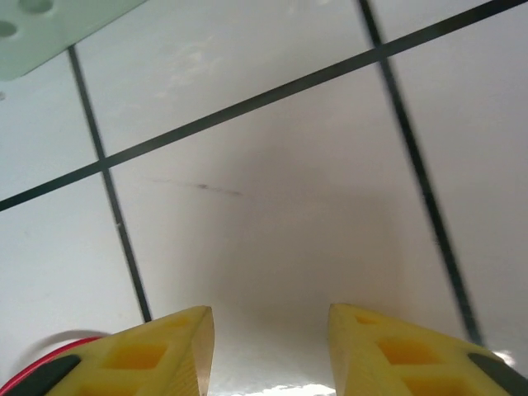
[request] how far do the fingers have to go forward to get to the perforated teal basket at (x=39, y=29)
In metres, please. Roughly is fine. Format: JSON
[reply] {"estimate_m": 0.05}
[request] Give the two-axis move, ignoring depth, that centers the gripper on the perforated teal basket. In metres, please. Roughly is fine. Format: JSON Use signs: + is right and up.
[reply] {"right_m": -0.07, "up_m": 0.08}
